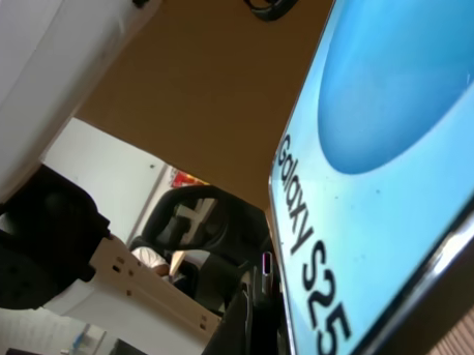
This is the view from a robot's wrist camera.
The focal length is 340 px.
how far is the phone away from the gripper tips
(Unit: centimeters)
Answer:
7.3
